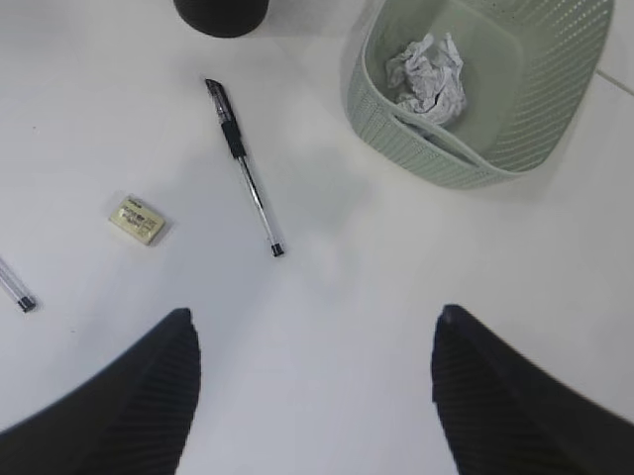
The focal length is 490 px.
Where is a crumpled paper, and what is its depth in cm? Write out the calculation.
Location: (427, 74)
Edge pixels: (411, 42), (450, 121)
Span in pixels = √((450 - 411)² + (121 - 42)²) = 88 px
True span ≈ 7.0 cm
Depth = focal length × true span / span in pixels = 490 × 7.0 / 88 = 39.0 cm
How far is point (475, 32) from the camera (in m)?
0.454
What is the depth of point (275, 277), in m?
0.367
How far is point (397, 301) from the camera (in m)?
0.380
